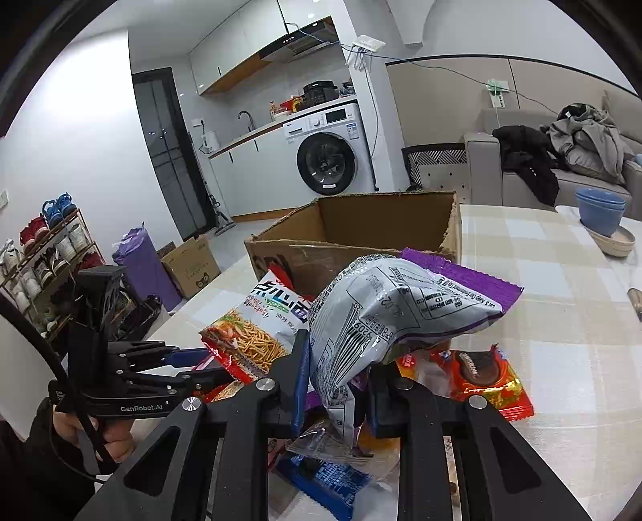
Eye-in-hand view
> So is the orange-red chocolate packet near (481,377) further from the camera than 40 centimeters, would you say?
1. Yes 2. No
2
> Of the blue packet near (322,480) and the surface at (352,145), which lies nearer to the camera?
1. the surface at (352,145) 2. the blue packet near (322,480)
2
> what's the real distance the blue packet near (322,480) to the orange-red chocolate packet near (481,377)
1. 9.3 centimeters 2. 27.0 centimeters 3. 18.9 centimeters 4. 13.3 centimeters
4
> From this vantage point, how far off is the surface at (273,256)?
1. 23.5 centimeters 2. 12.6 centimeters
1
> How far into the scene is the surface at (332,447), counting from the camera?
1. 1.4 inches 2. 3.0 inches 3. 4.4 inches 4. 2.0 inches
3
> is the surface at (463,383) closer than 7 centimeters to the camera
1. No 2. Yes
1
